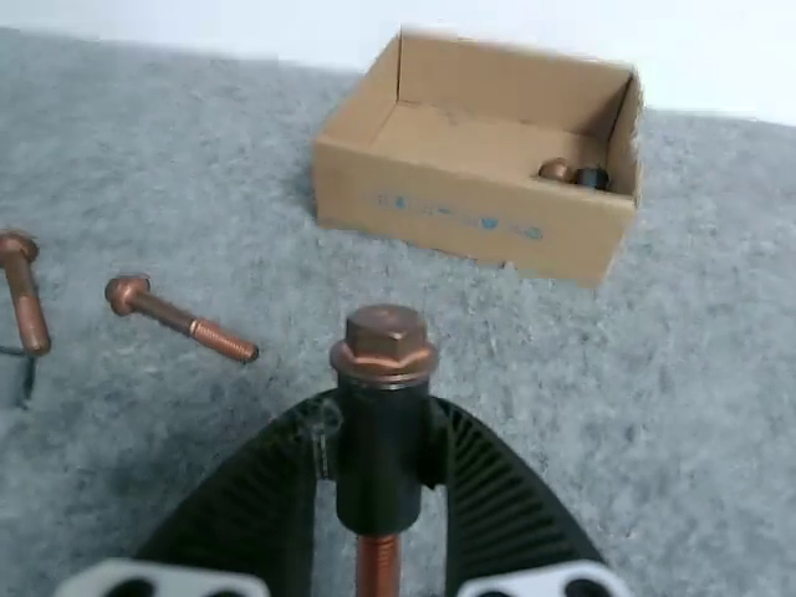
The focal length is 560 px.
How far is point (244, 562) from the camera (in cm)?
7.9
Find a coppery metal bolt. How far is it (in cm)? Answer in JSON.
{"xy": [383, 342], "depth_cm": 10.8}
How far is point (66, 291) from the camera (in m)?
0.27
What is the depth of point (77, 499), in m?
0.20
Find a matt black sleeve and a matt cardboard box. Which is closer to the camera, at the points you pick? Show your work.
Matt black sleeve: at (379, 467), depth ≈ 11.2 cm
Matt cardboard box: at (473, 218), depth ≈ 27.2 cm
Compare the depths: 11.2 < 27.2
Closer to the camera: matt black sleeve
